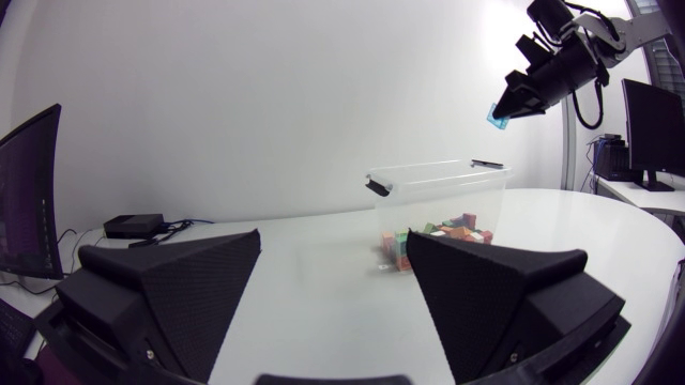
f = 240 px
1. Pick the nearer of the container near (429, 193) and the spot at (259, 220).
container near (429, 193)
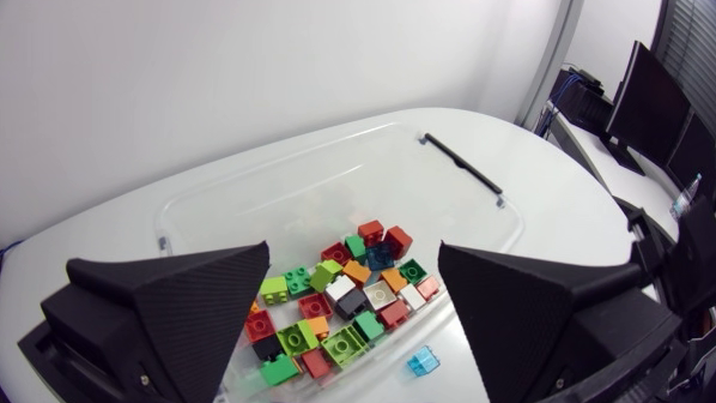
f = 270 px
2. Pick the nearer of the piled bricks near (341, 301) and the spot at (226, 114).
piled bricks near (341, 301)
